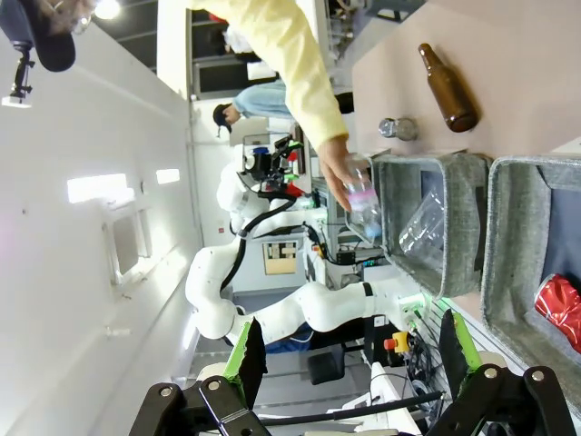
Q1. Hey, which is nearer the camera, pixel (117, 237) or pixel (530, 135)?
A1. Pixel (530, 135).

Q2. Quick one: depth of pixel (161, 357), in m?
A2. ~3.36 m.

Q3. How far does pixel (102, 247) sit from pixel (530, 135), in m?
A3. ~2.90 m.

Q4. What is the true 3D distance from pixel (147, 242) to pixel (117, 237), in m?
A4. ~0.73 m.

